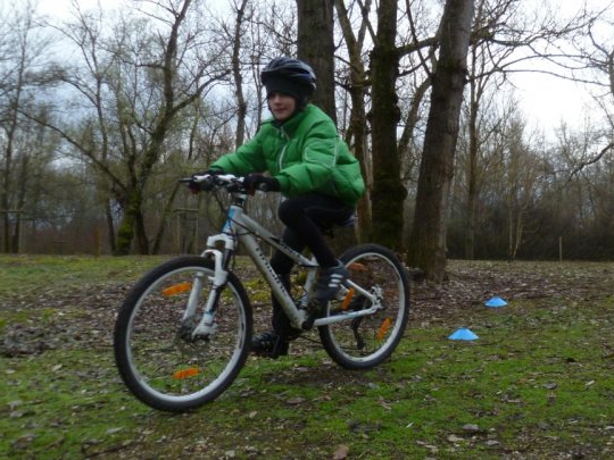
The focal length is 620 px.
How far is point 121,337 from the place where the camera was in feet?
10.4

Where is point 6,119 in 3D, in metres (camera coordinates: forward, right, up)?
(24.59, -11.90, 4.36)

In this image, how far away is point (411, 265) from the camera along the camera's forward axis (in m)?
8.52

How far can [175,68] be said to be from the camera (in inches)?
1170

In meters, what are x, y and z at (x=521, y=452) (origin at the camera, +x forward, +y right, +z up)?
(2.94, 1.03, -1.07)

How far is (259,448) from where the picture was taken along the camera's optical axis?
304 centimetres

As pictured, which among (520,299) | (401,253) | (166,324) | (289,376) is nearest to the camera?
(166,324)

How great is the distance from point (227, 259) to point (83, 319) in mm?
4182

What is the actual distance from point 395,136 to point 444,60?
6.05 ft

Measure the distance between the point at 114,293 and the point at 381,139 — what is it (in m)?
4.81

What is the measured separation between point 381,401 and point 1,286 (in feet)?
29.7

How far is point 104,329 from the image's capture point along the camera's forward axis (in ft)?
21.4

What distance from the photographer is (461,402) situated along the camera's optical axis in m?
3.65

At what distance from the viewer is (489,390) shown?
3882 mm

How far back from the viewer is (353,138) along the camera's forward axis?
18401 millimetres

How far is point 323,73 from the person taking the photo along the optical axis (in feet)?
26.3

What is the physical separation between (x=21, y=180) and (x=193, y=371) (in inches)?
1526

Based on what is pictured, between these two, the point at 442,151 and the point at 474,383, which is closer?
the point at 474,383

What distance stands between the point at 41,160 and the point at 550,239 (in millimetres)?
34337

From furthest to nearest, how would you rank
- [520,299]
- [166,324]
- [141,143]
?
[141,143] > [520,299] > [166,324]

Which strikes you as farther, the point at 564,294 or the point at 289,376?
the point at 564,294

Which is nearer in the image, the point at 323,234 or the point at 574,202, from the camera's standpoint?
the point at 323,234

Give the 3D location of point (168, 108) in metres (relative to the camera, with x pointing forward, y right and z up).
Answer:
(30.26, -6.75, 5.95)
